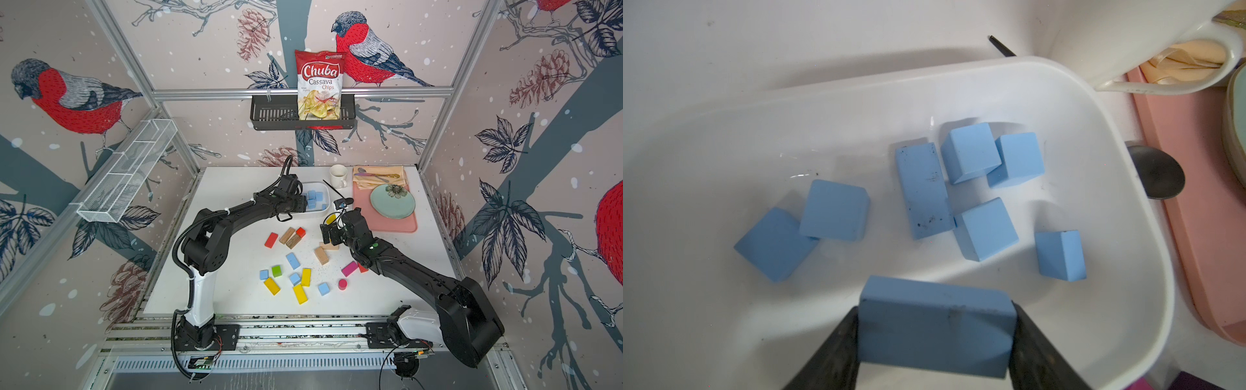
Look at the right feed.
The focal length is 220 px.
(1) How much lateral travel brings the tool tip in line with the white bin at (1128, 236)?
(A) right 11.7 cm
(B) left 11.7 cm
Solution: (A)
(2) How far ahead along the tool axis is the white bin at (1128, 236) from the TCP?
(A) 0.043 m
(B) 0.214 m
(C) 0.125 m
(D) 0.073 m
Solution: (A)
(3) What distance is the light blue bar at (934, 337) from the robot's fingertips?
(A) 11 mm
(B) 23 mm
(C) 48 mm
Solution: (A)
